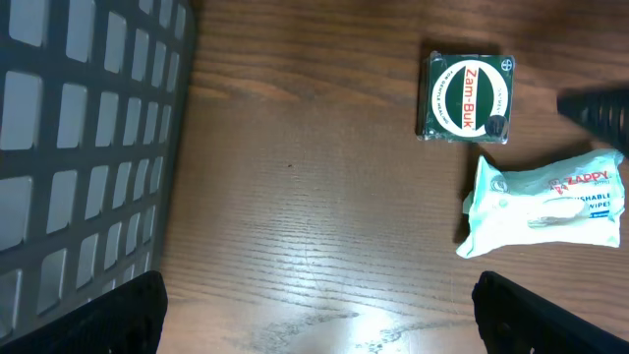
Question: Ignoring left-right and up-down, how far ahead of the fingers along the tool axis is the green Zam-Buk tin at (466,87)?
Answer: 16.8 centimeters

Question: Tell me the gap between the fingertips and the pale green wipes pack.
Answer: 21.5 centimeters

Question: How do I reposition the tool tip sideways and up or down so it's aimed at the green Zam-Buk tin?
Answer: Right 11.0 centimeters / up 2.9 centimeters

